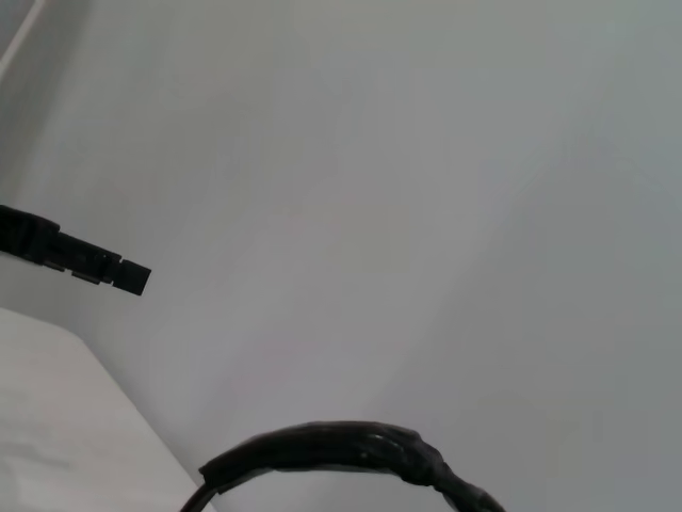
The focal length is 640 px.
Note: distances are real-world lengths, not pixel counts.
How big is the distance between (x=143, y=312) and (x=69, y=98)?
1.540 feet

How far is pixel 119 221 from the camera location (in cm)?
80.9

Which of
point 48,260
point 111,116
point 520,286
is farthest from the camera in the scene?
point 111,116

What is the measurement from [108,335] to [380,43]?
0.44 meters

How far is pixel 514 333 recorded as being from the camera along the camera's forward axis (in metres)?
0.46

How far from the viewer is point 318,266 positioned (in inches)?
23.23

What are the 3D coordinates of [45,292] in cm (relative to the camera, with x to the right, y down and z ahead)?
(-39.8, 4.6, 85.6)

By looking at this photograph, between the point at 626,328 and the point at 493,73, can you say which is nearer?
the point at 626,328

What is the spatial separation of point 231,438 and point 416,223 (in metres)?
0.25

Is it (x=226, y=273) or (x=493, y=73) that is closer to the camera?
(x=493, y=73)

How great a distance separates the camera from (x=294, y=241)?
61.7cm

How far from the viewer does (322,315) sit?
568 mm

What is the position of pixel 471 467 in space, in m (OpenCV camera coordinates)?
(0.085, 0.144, 0.445)

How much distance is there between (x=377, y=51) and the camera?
24.91 inches

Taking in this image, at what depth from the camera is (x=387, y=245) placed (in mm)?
550

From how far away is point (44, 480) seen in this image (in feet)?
1.56

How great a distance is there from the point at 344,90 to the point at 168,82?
30.9cm

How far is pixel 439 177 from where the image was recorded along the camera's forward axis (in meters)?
0.54

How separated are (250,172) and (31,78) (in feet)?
1.97

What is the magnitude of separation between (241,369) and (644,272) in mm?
357

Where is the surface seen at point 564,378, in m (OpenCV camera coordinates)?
(0.142, 0.079, 0.427)

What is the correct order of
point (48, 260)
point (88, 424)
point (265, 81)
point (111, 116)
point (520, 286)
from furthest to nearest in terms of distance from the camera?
point (111, 116)
point (265, 81)
point (88, 424)
point (520, 286)
point (48, 260)

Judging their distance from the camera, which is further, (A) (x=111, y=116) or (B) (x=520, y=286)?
(A) (x=111, y=116)
